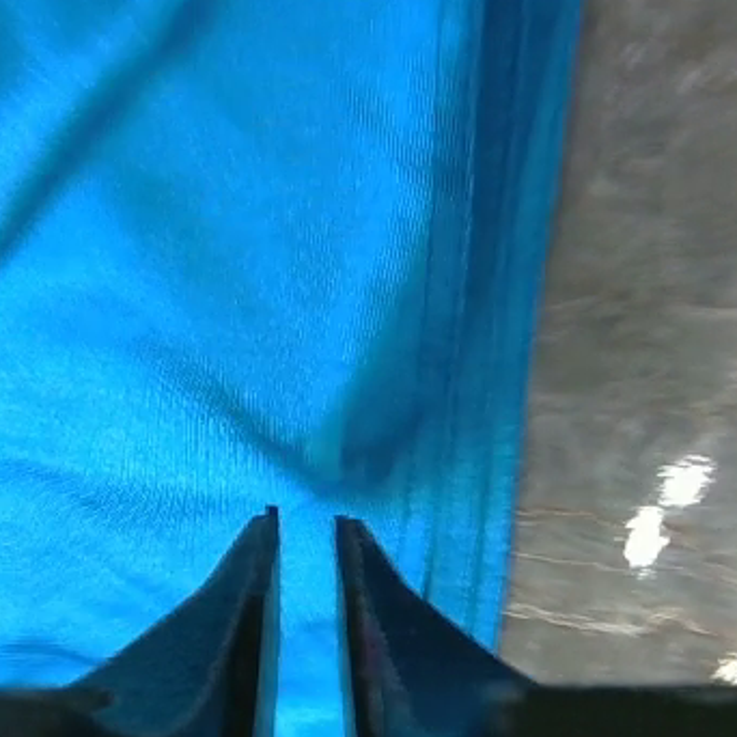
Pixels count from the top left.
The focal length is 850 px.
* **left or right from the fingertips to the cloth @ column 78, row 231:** Left
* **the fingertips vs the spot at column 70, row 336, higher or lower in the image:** Lower
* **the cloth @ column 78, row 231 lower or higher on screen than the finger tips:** Higher
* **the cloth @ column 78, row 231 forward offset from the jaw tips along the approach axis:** 26 mm
